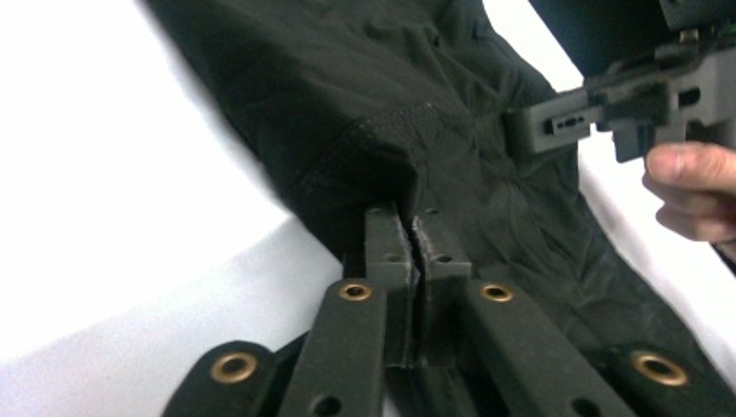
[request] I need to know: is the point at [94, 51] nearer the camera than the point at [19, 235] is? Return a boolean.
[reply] False
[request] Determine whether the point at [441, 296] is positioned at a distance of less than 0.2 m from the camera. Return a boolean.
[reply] True
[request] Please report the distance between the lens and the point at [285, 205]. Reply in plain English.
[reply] Relative to the camera, the point at [285, 205] sits at a depth of 0.103 m.
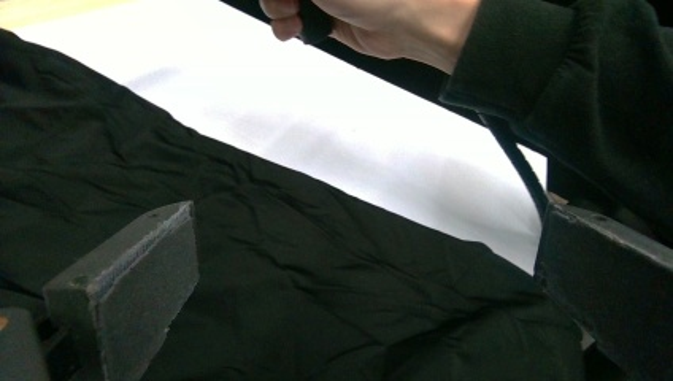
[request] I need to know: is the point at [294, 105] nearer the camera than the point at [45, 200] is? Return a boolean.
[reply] False
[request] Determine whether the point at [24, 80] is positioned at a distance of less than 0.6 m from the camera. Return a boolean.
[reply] True
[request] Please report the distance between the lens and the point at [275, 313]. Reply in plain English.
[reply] Relative to the camera, the point at [275, 313] sits at a depth of 0.191 m.
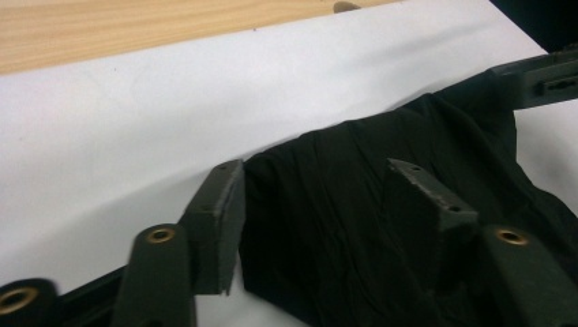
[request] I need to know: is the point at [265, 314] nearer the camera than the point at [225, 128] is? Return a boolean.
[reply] True
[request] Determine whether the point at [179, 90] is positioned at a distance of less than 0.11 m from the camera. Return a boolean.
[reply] False
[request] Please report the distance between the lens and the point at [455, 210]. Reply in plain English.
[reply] Relative to the camera, the point at [455, 210] sits at a depth of 0.072 m.
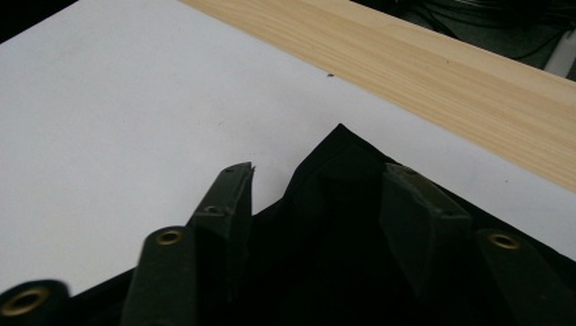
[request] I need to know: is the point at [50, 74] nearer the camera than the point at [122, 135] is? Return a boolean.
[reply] False
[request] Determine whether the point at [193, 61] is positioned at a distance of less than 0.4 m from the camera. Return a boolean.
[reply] True
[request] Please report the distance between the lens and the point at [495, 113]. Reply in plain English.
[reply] Relative to the camera, the point at [495, 113] sits at a depth of 0.169 m.
